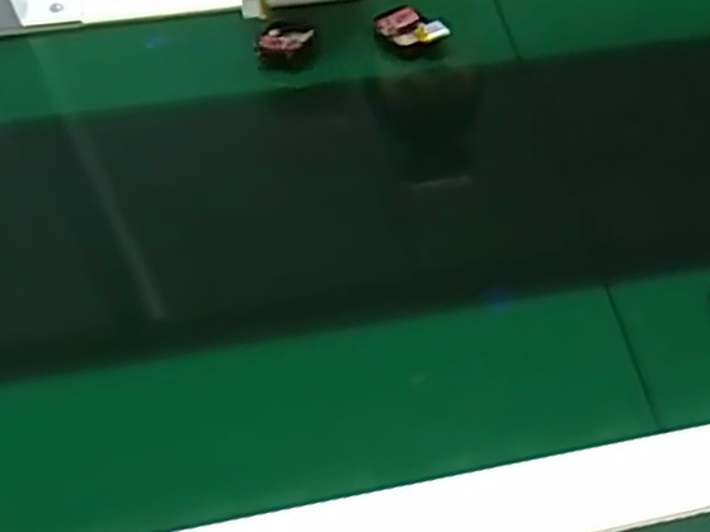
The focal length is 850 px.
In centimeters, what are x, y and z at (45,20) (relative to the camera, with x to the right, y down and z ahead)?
(-22.1, -17.9, 65.5)

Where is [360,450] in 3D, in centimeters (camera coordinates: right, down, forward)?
(0.4, 8.9, 42.2)

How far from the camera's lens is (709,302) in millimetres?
449

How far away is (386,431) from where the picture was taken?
42.3 centimetres

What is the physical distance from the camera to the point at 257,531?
0.40 meters

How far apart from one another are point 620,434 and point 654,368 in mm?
50

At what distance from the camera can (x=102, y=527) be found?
41.2cm

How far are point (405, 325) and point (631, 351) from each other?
0.12 m

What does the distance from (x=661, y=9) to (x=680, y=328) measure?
0.33m

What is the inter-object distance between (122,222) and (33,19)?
0.814 ft

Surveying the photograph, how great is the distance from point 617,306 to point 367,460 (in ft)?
0.53

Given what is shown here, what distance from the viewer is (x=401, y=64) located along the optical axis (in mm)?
618

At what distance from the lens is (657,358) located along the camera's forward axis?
1.429ft

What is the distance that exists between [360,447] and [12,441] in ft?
0.55

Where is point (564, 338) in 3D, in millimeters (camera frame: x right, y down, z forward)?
(112, 39, 442)

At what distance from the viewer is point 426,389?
1.405 feet

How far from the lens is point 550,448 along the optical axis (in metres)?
0.41

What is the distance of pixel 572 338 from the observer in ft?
1.46
